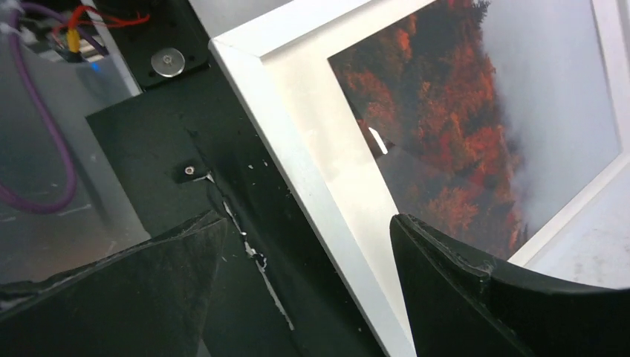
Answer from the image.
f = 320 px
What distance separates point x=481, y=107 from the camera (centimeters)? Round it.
Its depth is about 28 cm.
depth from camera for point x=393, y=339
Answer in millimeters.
Close to 260 mm.
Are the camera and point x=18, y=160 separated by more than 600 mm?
no
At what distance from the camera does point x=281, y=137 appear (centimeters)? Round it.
Its depth is about 20 cm.
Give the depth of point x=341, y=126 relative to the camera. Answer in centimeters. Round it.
Close to 22 cm.
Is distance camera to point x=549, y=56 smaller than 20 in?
yes
